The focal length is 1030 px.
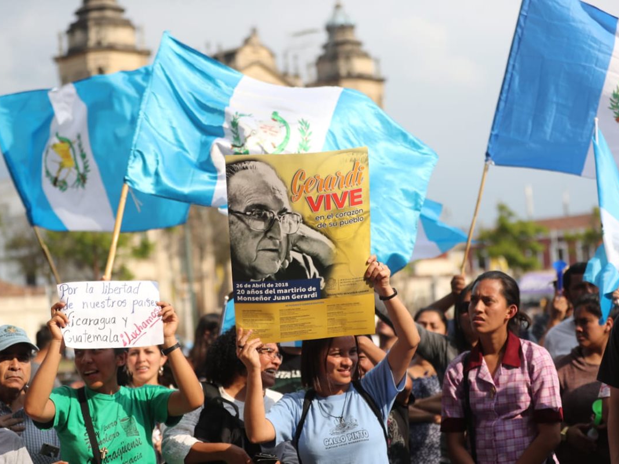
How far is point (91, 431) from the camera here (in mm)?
4713

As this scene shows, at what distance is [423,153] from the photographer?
26.4 ft

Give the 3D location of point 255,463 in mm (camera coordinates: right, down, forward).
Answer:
(-246, 1056, 4712)

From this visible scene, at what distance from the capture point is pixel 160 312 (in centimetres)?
487

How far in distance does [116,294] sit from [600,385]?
2886mm

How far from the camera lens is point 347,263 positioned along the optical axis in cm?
457

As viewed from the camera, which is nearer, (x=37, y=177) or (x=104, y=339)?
(x=104, y=339)

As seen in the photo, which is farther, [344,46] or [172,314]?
[344,46]

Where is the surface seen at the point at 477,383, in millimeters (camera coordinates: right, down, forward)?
(831, 749, 5129)

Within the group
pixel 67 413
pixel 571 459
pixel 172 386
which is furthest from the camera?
pixel 172 386

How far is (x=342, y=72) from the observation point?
6691 centimetres

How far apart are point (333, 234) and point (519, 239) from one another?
56.5 m

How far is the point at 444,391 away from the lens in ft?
17.2

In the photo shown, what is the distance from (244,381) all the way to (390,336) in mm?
2101

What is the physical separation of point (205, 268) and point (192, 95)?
51.2 m

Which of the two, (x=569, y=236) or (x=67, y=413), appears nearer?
(x=67, y=413)

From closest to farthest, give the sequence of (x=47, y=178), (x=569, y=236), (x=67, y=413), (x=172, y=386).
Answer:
(x=67, y=413) < (x=172, y=386) < (x=47, y=178) < (x=569, y=236)

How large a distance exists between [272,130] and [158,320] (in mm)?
3482

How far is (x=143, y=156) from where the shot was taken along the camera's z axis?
778 centimetres

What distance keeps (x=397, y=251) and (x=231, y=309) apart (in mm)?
1250

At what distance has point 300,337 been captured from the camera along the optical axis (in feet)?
14.8

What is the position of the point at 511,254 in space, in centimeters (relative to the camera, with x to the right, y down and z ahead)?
(1152, 130, 5891)

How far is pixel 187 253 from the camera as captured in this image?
139ft
